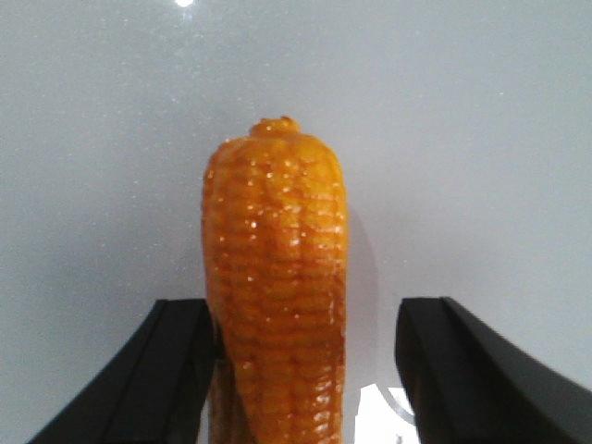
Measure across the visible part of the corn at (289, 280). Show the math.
Actual size ≈ 3.5 cm
Endpoints: (206, 280), (345, 280)
Size in pixels = 345 - 206 = 139 px
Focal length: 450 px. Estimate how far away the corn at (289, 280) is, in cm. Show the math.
Distance = focal length × actual size / size in pixels = 450 × 3.5 / 139 = 11.3 cm
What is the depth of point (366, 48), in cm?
16.7
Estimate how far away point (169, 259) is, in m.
0.163
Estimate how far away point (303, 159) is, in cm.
11.2
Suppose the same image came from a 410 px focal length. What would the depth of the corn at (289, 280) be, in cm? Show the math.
Distance = focal length × actual size / size in pixels = 410 × 3.5 / 139 = 10.3 cm
